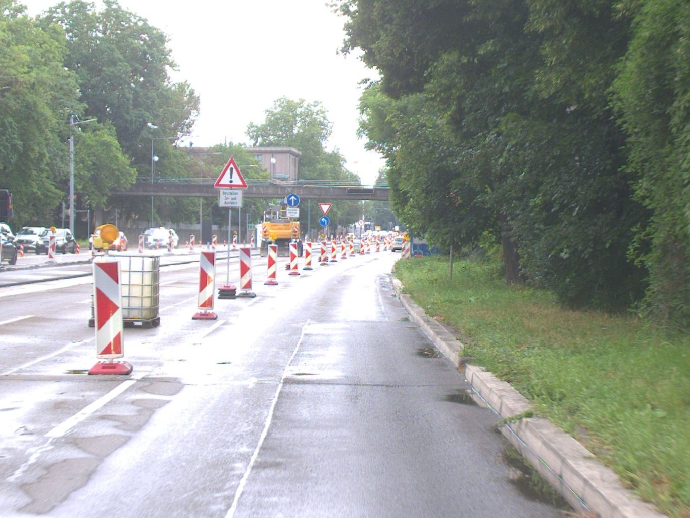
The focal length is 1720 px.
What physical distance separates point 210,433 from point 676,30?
900 centimetres

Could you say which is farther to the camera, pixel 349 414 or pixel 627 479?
pixel 349 414

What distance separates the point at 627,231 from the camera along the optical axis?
86.0 feet

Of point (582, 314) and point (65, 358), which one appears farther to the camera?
point (582, 314)

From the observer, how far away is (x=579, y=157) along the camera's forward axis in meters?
27.8

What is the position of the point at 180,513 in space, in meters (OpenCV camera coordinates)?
(-0.88, 1.36, 9.26)

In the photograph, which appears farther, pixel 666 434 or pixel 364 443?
pixel 364 443

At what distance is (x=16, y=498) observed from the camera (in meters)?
9.73

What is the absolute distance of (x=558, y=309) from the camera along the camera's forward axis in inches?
1070

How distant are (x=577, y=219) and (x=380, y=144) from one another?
39950 mm

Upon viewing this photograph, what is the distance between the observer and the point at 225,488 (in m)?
10.2

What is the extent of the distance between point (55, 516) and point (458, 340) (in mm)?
14163

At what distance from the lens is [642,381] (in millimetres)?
14650

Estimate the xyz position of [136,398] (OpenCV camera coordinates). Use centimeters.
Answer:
(-185, 123, 1534)

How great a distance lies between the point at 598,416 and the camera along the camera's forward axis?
12.5m

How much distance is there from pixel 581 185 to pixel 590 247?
109cm

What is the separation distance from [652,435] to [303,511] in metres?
2.36

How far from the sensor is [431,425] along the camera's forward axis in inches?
541

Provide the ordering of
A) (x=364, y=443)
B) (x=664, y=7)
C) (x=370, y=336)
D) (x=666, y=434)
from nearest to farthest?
(x=666, y=434) < (x=364, y=443) < (x=664, y=7) < (x=370, y=336)

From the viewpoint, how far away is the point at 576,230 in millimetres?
27271

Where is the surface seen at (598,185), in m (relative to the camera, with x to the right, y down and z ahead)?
(3.82, -1.11, 25.99)

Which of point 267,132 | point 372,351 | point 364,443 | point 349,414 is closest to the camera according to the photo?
point 364,443

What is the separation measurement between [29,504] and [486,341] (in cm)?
1255
